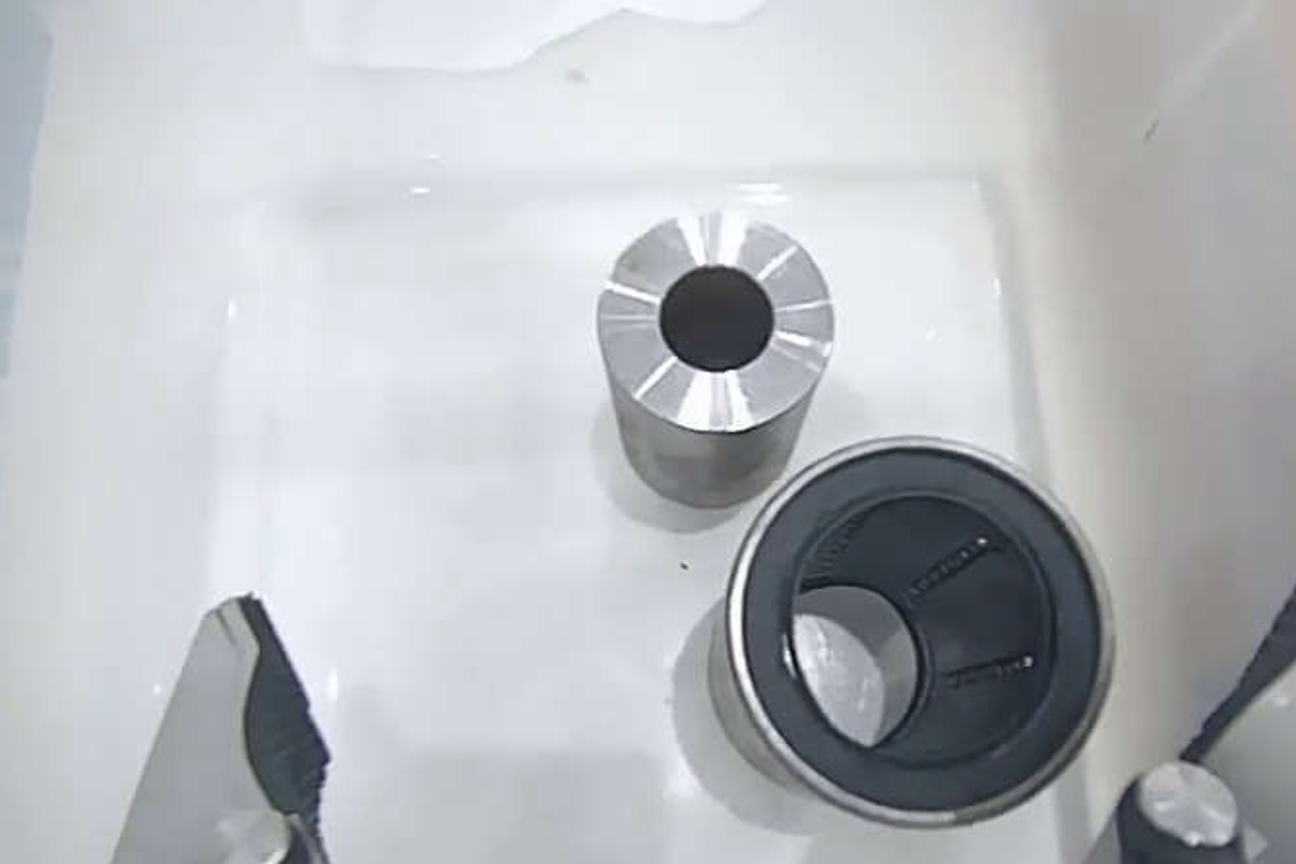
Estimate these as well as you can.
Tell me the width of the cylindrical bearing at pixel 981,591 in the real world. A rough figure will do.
5 cm
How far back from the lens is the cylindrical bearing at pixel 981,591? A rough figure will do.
13 cm
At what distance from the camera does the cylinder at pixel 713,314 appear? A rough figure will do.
15 cm
